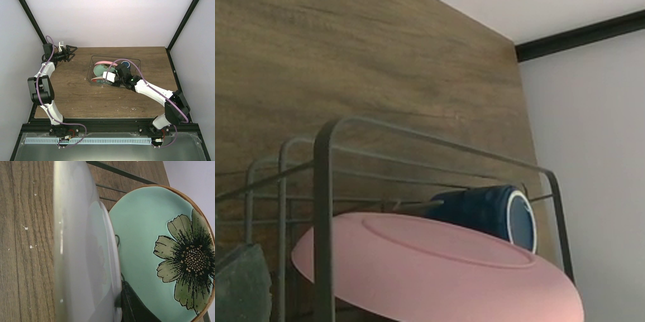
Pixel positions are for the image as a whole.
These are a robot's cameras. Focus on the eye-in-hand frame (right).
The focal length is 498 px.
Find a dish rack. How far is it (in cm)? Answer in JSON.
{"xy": [323, 213], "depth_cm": 22.5}
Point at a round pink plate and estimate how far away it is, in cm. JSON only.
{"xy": [444, 270], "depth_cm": 28.4}
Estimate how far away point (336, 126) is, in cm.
24.1
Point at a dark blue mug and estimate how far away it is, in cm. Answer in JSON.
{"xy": [482, 211], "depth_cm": 47.3}
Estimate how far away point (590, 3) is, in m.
0.82
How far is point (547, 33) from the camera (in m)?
0.94
